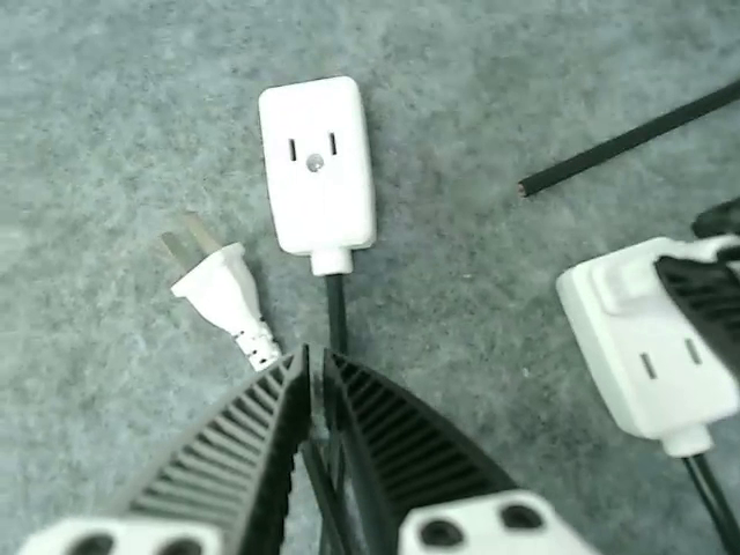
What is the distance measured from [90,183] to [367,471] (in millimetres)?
132

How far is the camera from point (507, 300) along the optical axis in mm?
148

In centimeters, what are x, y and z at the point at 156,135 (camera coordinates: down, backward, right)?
(-4.2, -16.8, -6.4)

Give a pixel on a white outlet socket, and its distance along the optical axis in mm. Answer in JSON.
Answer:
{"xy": [315, 162], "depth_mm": 142}

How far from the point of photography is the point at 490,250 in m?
0.151

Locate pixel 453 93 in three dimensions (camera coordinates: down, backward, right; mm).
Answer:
(-53, -158, 29)

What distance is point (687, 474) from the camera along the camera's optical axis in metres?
0.138

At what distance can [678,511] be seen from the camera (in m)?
0.137

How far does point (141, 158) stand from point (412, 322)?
9.9 centimetres

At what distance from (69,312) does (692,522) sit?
0.603 ft

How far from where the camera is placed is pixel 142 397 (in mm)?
155

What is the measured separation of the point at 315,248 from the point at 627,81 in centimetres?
10.4

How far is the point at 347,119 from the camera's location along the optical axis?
139 millimetres

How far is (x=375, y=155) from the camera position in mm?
158

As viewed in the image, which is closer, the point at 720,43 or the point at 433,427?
the point at 433,427

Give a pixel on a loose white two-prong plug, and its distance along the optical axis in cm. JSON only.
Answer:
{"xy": [221, 283], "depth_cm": 14.5}

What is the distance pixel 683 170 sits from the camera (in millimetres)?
150

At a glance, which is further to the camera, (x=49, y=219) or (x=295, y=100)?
(x=49, y=219)

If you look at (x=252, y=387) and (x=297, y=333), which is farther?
(x=297, y=333)
